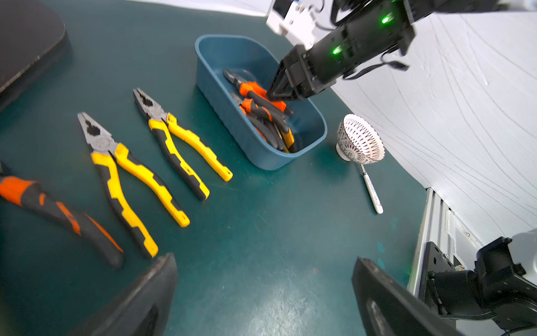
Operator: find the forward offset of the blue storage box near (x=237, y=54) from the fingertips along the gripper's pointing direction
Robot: Roughly 35.9 cm.
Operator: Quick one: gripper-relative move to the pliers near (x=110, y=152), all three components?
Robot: Left 17.2 cm, up 0.3 cm, forward 13.0 cm.
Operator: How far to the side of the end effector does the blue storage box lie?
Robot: Left 5.4 cm.
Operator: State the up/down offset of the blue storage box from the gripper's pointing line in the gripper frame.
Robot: Up 9.8 cm.
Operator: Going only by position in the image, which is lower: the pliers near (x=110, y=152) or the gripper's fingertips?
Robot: The gripper's fingertips.
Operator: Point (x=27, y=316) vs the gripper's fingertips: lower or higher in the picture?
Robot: Lower.
